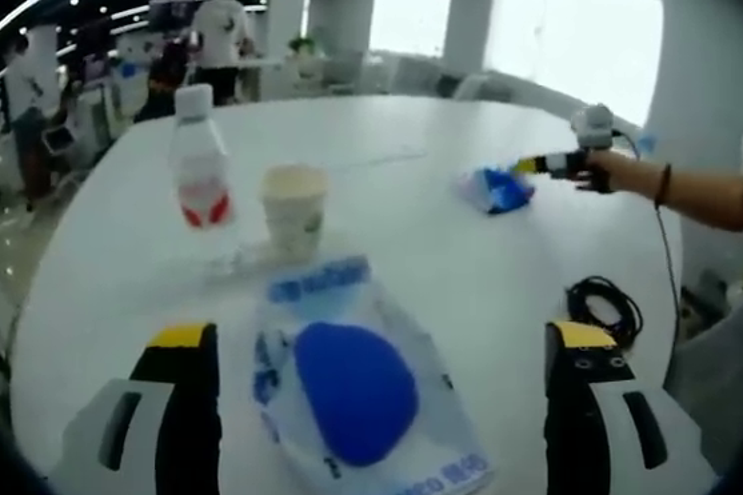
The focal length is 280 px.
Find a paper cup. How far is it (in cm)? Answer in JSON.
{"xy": [292, 187], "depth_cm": 25.5}
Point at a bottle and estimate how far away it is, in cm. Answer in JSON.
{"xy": [198, 150], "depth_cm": 18.1}
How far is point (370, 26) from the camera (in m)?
3.840
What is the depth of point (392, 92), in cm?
245.0
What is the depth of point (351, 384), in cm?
16.1
